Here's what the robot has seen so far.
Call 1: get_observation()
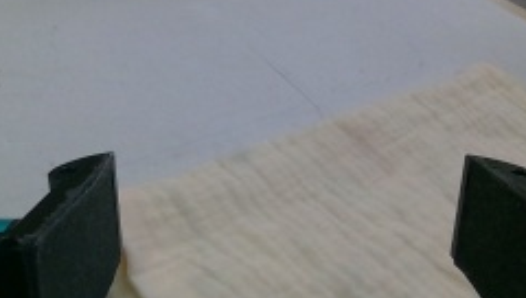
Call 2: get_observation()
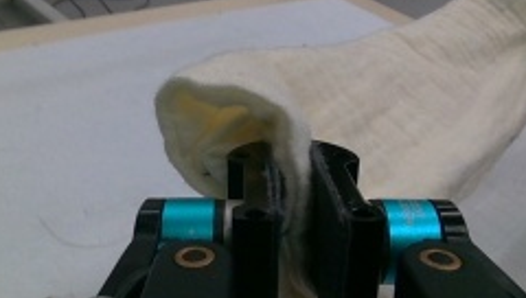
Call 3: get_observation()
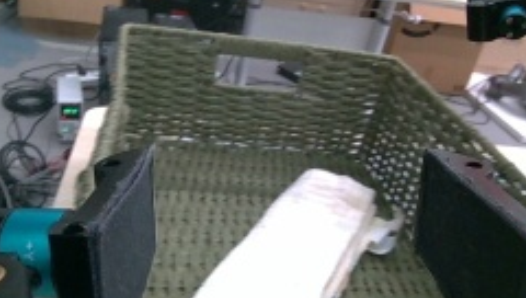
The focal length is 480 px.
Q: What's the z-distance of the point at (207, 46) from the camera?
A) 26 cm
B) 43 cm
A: B) 43 cm
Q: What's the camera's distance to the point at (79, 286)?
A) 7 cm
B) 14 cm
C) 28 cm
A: A) 7 cm
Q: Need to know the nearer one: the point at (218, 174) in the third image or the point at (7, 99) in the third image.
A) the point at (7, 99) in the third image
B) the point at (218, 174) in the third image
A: B) the point at (218, 174) in the third image
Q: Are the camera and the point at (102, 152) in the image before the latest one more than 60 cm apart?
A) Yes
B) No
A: B) No
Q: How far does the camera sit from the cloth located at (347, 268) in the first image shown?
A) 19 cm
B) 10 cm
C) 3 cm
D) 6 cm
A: A) 19 cm
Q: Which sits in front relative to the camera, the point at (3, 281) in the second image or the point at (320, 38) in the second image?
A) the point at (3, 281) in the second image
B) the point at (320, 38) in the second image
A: A) the point at (3, 281) in the second image
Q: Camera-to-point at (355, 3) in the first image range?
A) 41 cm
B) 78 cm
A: A) 41 cm
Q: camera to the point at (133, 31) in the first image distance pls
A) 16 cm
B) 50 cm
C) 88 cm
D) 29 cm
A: D) 29 cm
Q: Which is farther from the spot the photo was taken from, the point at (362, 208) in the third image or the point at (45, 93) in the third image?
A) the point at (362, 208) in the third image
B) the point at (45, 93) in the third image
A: B) the point at (45, 93) in the third image
